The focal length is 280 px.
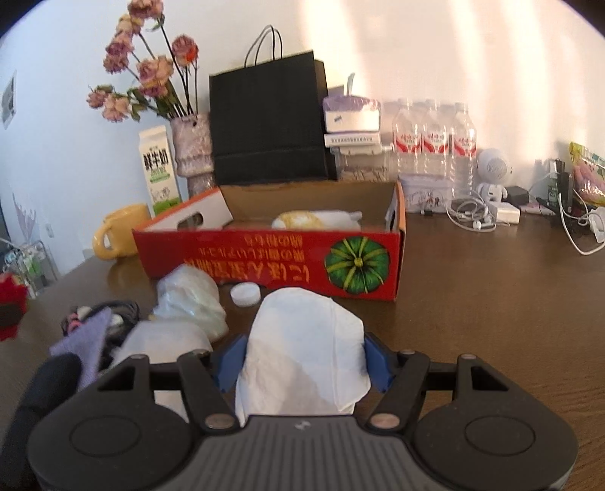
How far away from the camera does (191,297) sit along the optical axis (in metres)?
0.205

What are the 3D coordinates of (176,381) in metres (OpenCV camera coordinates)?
(-0.043, 0.037, 0.083)

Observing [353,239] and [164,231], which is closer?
[353,239]

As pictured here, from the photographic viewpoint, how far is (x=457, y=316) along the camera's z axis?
0.750 ft

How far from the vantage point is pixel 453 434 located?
4.7 cm

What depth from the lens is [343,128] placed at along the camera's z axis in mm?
458

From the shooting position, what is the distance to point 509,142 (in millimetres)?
472

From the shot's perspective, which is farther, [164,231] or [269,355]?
[164,231]

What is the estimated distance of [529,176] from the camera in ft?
1.609

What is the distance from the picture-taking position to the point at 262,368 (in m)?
0.116

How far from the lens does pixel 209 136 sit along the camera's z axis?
57.0 cm

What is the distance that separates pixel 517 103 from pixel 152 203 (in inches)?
35.68

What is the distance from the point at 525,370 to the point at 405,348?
0.347 feet

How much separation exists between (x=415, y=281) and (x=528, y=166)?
53.6 centimetres

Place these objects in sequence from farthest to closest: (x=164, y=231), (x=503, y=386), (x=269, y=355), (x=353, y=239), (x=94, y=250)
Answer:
1. (x=94, y=250)
2. (x=164, y=231)
3. (x=353, y=239)
4. (x=269, y=355)
5. (x=503, y=386)

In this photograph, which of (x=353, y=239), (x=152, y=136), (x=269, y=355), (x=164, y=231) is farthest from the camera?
(x=152, y=136)

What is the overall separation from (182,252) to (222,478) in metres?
0.302

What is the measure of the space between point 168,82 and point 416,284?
61.7 cm

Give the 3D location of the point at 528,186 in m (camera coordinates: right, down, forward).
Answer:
(0.552, -0.213, 0.502)

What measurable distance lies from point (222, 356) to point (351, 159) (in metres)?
0.487

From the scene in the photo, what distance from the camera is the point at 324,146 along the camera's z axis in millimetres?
504

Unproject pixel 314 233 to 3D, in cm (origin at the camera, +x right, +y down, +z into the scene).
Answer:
(1.0, -3.4, 24.5)

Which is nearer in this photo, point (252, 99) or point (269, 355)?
point (269, 355)
